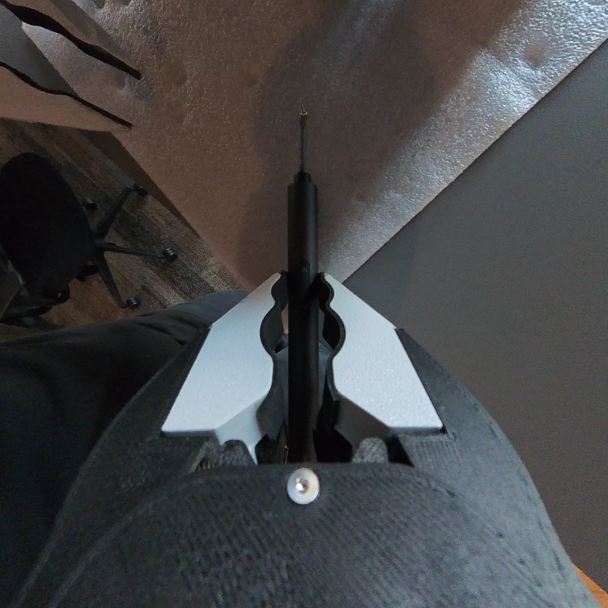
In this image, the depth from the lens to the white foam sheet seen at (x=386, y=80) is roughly 137 mm.
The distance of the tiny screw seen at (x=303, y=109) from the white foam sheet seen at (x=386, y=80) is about 46 mm.
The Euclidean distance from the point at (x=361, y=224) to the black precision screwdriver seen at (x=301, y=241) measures 38 mm.
